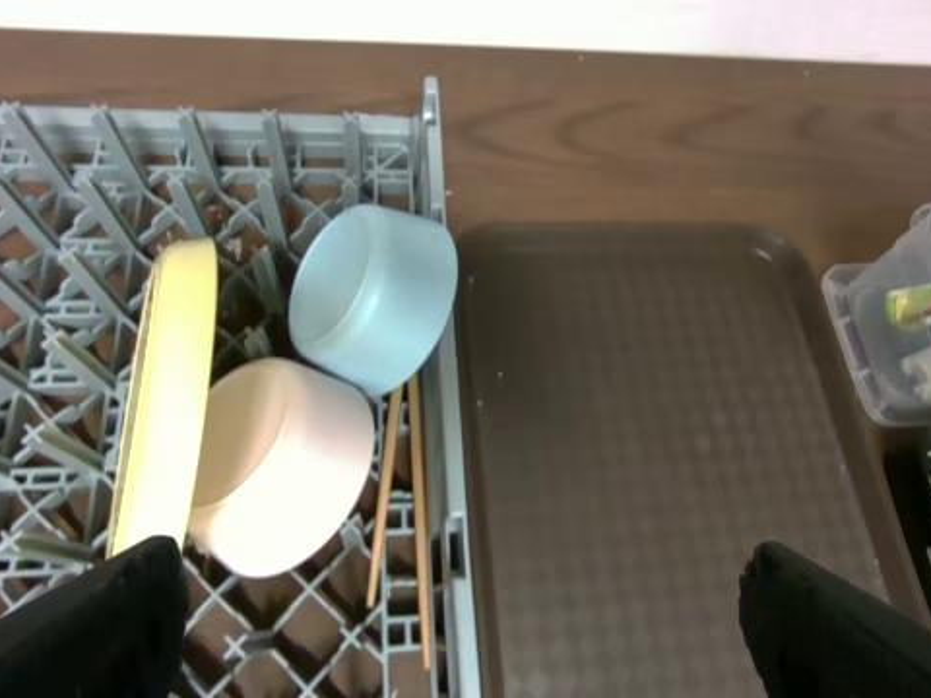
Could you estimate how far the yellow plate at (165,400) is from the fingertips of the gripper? 17.7 cm
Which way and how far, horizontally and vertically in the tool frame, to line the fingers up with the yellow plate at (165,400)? left: 11.1 cm / down: 4.7 cm
